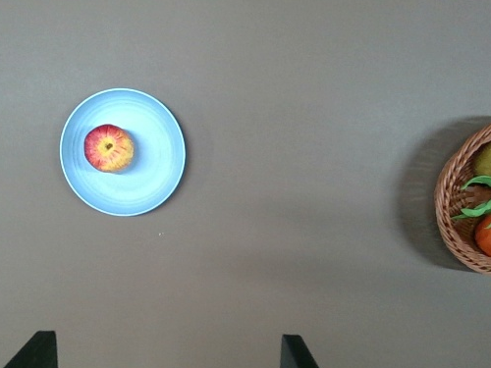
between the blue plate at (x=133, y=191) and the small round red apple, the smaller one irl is the small round red apple.
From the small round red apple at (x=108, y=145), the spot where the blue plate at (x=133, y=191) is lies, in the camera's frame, 2.6 cm right, 6.5 cm down and 6.4 cm forward.
